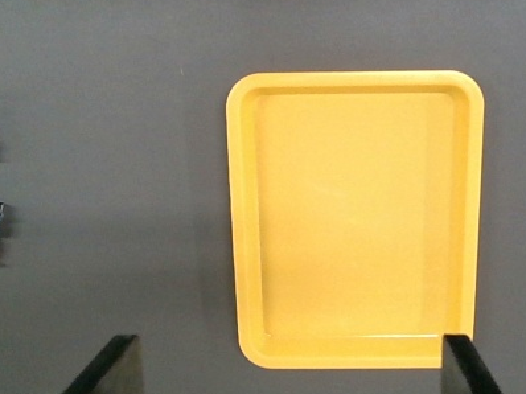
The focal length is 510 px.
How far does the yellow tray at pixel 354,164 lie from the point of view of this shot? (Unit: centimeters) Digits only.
56.7
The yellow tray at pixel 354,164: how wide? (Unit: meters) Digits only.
0.264
